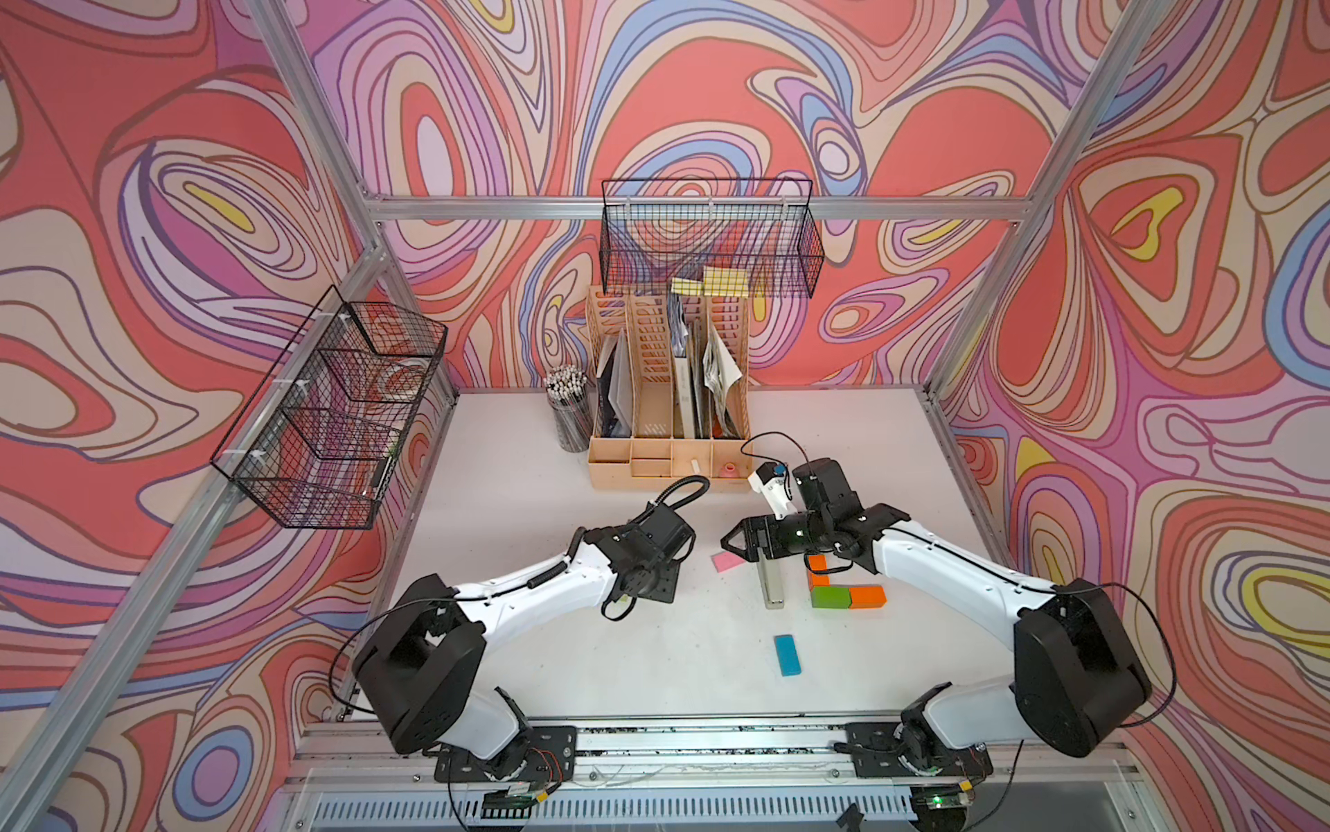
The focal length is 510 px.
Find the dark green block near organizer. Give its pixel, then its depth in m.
(829, 597), 0.913 m
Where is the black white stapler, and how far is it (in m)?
(772, 575), 0.898 m
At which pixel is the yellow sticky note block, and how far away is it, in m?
(715, 283), 0.844 m
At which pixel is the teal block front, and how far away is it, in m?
(788, 659), 0.832 m
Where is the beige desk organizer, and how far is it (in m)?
(674, 370), 0.880 m
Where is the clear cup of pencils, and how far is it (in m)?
(570, 393), 0.977 m
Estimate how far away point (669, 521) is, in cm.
67.4
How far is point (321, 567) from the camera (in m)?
0.818
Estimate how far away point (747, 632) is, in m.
0.874
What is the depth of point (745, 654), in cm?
84.4
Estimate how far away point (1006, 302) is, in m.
1.018
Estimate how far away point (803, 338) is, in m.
1.174
